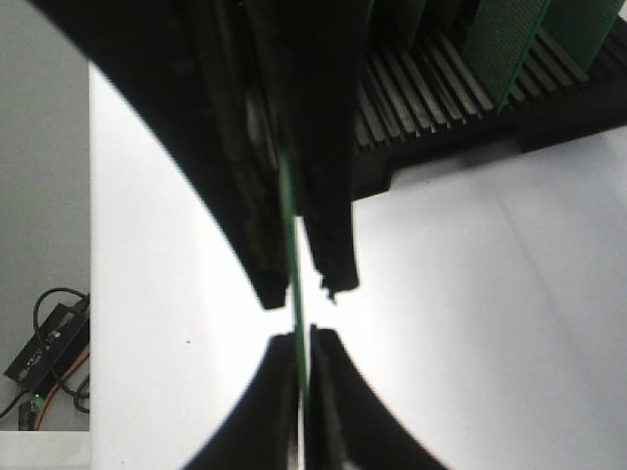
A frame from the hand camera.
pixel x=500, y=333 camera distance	12 in
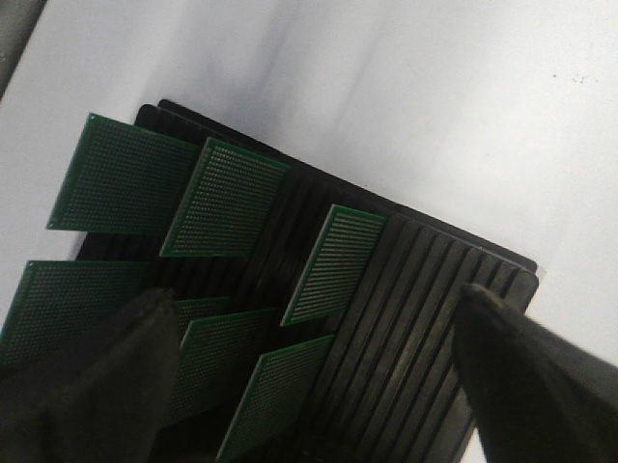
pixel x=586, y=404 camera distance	3 in
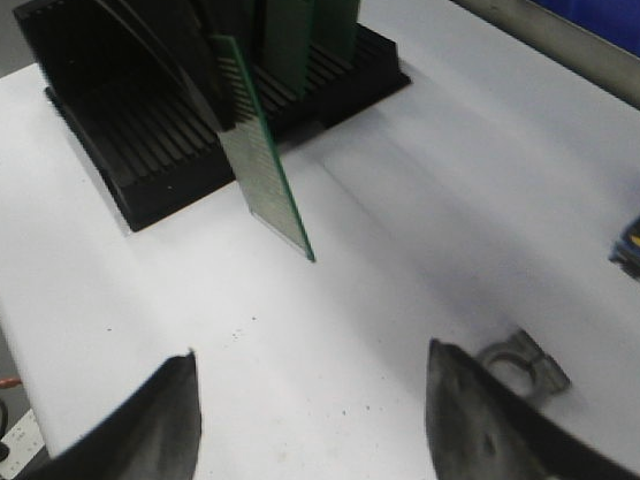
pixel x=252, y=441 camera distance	13 in
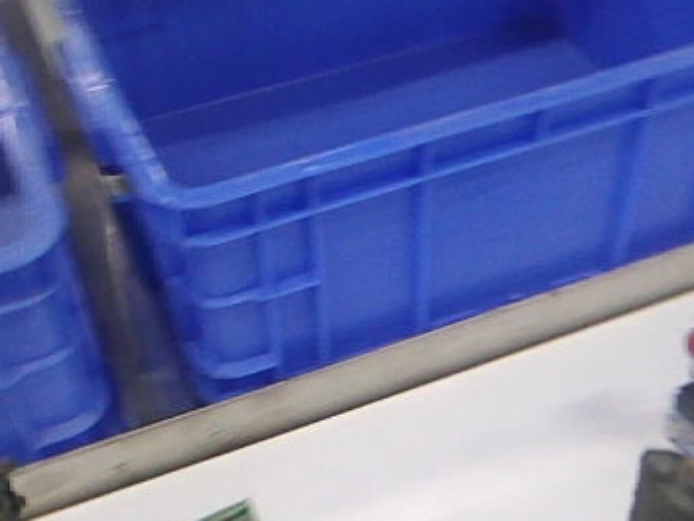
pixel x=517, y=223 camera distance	22 in
